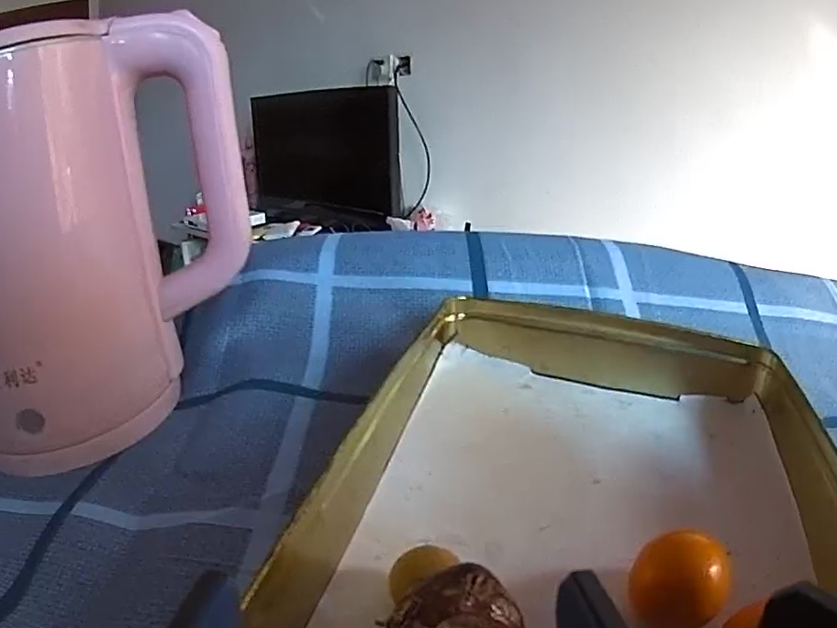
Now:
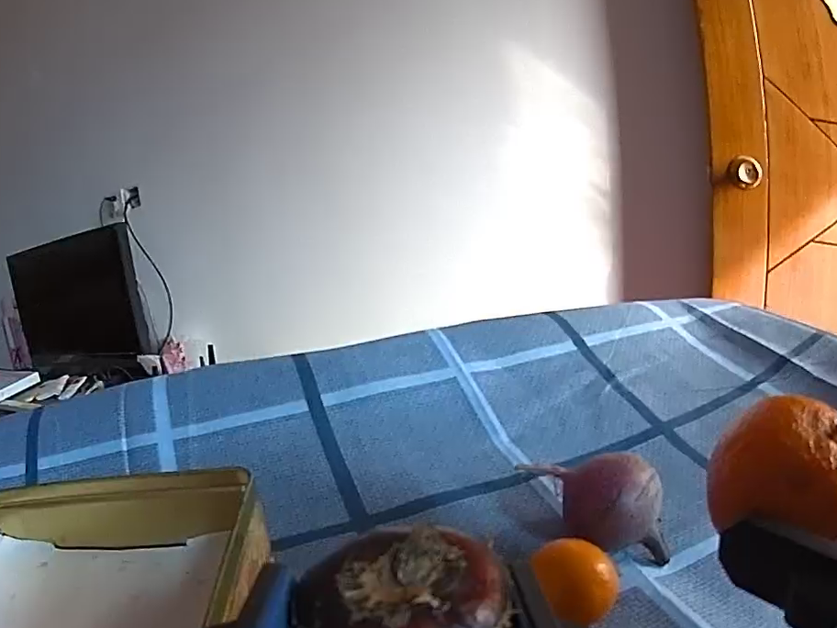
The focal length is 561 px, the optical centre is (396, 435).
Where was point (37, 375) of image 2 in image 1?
[263, 216]
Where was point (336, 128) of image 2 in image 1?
[635, 50]
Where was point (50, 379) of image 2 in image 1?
[278, 222]
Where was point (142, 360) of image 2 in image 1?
[392, 222]
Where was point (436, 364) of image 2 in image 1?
[833, 309]
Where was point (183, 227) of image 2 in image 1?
[454, 104]
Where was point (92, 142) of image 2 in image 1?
[362, 4]
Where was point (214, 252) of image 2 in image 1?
[484, 136]
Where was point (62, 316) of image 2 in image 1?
[305, 164]
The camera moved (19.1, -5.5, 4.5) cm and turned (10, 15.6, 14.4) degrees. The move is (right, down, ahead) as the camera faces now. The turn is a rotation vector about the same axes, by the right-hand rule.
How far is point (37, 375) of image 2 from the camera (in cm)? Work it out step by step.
Match in image 1: (263, 216)
Lens distortion: too large to triangulate
Depth by eye: about 189.5 cm
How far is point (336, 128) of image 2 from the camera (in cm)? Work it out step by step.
Match in image 1: (635, 50)
Lens distortion: too large to triangulate
Depth by eye: about 125.6 cm
